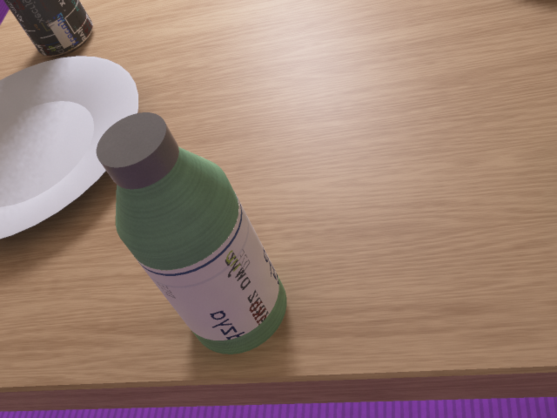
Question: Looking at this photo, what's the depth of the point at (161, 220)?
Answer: 275 mm

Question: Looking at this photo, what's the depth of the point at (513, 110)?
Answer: 397 mm

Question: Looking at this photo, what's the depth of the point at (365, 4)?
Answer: 504 mm

